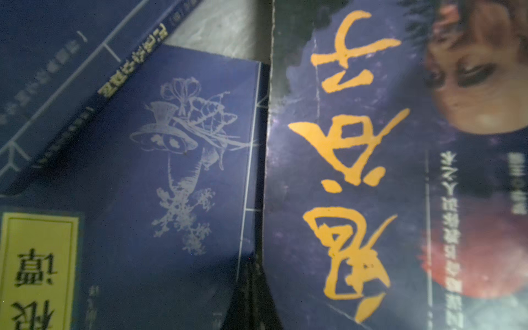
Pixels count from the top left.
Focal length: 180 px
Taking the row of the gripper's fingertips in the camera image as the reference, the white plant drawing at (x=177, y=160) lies above it.
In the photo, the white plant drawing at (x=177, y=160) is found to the left of the gripper.
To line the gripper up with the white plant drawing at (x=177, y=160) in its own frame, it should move 36 millimeters left and 51 millimeters up.
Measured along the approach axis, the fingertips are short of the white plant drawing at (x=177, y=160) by 20 millimeters.
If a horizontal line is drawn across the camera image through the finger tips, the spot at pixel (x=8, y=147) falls above it.
